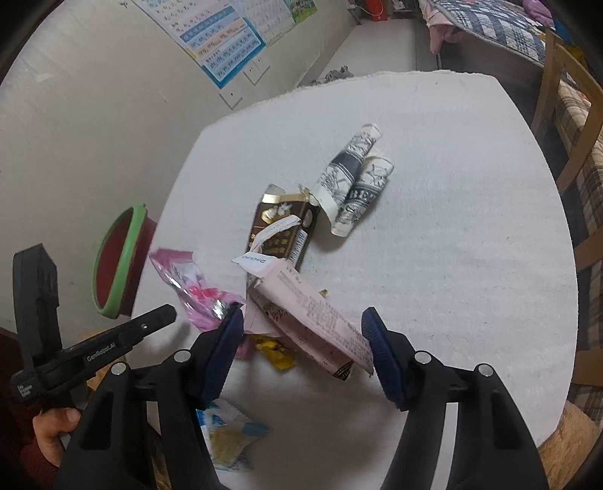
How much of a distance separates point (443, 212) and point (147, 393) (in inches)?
8.46

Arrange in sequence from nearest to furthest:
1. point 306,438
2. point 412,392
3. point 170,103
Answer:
point 412,392, point 306,438, point 170,103

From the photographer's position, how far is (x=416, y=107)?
205 mm

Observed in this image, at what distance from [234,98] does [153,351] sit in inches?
34.95

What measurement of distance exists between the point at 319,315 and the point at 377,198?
136 millimetres

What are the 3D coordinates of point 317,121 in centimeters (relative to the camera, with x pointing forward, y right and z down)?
(25.8, 1.8, -16.7)

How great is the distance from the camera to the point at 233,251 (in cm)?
23.9

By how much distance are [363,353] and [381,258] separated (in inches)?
3.70

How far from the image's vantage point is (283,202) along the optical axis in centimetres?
20.1

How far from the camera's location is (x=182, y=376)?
64 mm

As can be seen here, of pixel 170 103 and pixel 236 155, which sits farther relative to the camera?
pixel 170 103

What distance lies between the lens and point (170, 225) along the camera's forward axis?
1.049ft

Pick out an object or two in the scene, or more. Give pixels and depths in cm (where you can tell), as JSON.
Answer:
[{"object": "blue-white wrapper", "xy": [225, 437], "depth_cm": 13.9}, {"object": "pale pink carton", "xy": [312, 320], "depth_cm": 8.8}, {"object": "wooden chair", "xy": [548, 84]}, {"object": "yellow wrapper", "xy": [274, 350], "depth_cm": 15.8}, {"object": "brown box", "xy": [283, 234], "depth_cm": 18.2}]

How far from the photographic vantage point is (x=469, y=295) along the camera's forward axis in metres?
0.13

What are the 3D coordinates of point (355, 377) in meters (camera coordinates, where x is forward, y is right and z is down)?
(0.148, 0.038, 0.089)

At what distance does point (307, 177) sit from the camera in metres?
0.23

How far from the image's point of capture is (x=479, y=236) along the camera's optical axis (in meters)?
0.14
